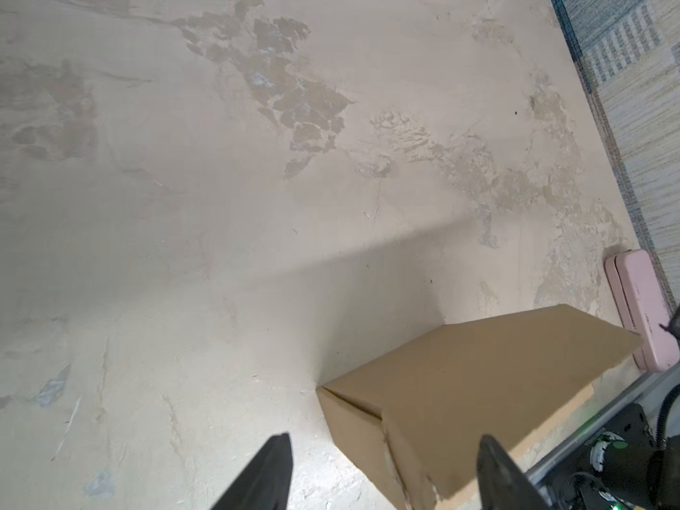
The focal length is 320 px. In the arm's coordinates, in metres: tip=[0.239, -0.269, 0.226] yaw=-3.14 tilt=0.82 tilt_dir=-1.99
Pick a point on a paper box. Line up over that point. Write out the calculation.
Paper box: pixel (462, 390)
Where the gripper would land: (288, 394)
Gap right in the image ≈ 0.081 m
Gap up in the image ≈ 0.009 m
Image right, in the arm's axes = (cos(yaw), sin(yaw)) = (cos(-3.14), sin(-3.14)) = (-1.000, -0.002)
Image up, in the arm's axes = (-sin(yaw), cos(yaw)) = (0.002, -1.000)
Move = gap right × image right + gap up × image up = 0.081 × (-1.000, -0.002) + 0.009 × (0.002, -1.000) = (-0.081, -0.009) m
New position = tip + move = (0.239, -0.269) + (-0.081, -0.009) = (0.158, -0.278) m
Length of the move = √((-0.081)² + (-0.009)²) = 0.081 m
Already lined up (within 0.02 m)? 0.081 ≥ 0.02, so no
